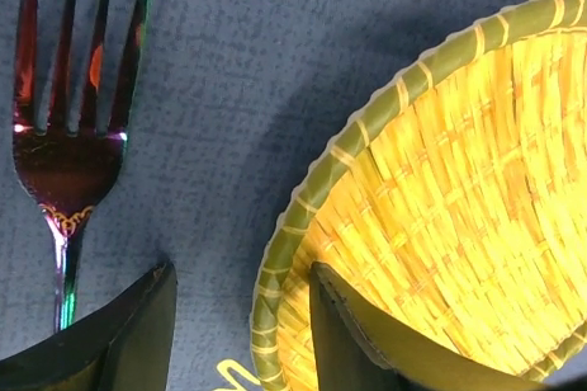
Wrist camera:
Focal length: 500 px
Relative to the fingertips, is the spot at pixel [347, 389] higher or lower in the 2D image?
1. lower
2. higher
1
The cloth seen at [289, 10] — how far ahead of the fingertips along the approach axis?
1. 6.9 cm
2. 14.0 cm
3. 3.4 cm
3
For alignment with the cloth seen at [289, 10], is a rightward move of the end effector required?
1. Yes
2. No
1
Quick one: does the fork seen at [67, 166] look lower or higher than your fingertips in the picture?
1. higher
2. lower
1
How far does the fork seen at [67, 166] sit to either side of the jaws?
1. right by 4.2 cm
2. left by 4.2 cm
2
